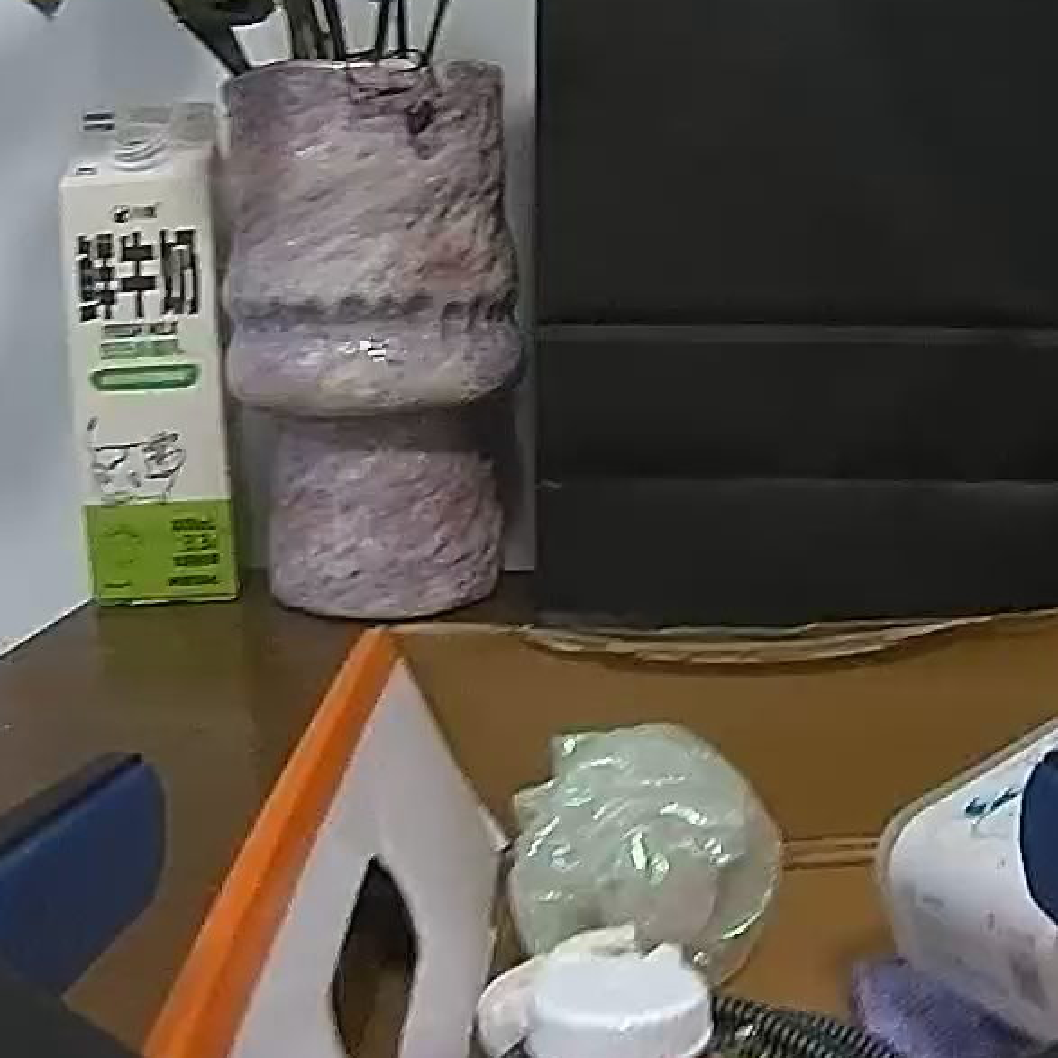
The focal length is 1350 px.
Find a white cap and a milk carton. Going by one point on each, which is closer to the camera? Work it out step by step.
White cap: at (610, 1017), depth: about 20.0 cm
Milk carton: at (139, 211), depth: about 59.2 cm
Depths: 20.0 < 59.2
Closer: white cap
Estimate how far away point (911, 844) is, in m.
0.25
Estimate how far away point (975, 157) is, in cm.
52.5
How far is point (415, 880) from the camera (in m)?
0.28
